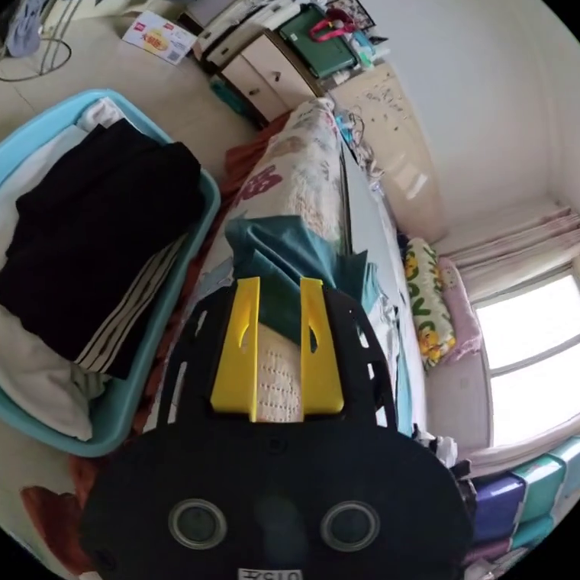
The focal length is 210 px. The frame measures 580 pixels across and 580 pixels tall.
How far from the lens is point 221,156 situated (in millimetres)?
1045

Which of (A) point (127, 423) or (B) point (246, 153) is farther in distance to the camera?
(B) point (246, 153)

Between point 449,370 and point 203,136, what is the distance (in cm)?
295.4

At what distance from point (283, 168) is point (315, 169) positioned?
133mm

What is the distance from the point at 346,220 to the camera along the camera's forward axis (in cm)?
53.3

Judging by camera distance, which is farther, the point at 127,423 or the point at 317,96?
the point at 317,96

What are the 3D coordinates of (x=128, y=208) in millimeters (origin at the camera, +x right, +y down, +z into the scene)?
(-266, -131, 275)

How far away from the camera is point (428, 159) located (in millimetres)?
1864

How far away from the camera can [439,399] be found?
1.757 meters

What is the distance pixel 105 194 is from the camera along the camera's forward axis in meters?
0.242

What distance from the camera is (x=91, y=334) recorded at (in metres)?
0.226

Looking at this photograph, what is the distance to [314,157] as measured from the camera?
556 millimetres

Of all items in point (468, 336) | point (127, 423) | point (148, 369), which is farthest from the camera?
point (468, 336)

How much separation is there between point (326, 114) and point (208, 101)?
2.612 feet

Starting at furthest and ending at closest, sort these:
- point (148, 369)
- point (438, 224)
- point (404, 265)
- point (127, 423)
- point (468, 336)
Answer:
1. point (438, 224)
2. point (404, 265)
3. point (468, 336)
4. point (148, 369)
5. point (127, 423)

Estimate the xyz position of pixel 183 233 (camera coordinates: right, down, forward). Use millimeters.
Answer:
(-223, -116, 406)

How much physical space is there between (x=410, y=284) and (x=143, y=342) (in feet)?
6.714

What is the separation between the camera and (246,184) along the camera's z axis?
17.98 inches

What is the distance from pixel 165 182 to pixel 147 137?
0.453 feet

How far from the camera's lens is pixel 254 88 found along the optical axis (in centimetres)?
108.9

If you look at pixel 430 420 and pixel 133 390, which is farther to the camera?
pixel 430 420

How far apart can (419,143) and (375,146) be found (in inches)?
21.09

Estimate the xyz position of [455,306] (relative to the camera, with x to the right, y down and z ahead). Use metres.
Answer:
(1.568, 0.175, 1.678)
